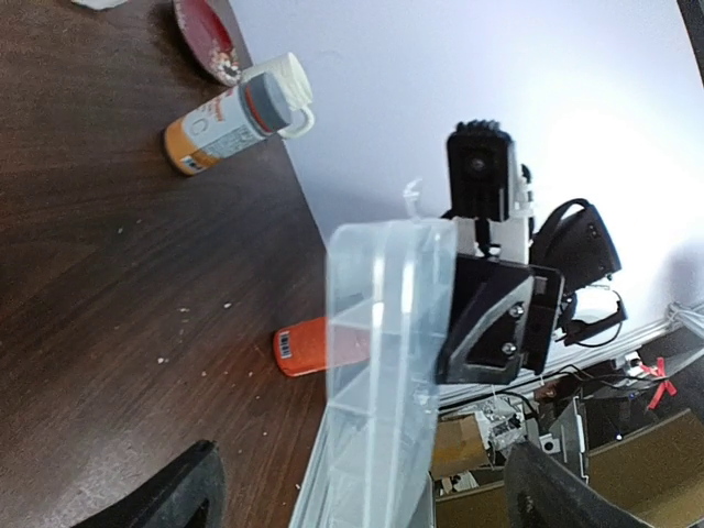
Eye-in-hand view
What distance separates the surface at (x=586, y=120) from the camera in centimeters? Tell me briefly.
The camera sees the surface at (x=586, y=120) at a depth of 59.7 centimetres.
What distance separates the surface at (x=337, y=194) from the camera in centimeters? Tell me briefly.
The camera sees the surface at (x=337, y=194) at a depth of 69.7 centimetres.
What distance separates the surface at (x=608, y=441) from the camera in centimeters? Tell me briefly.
The camera sees the surface at (x=608, y=441) at a depth of 292.0 centimetres.
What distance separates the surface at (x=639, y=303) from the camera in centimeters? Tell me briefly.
The camera sees the surface at (x=639, y=303) at a depth of 69.2 centimetres.
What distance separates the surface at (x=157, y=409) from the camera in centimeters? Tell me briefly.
The camera sees the surface at (x=157, y=409) at a depth of 19.6 centimetres.
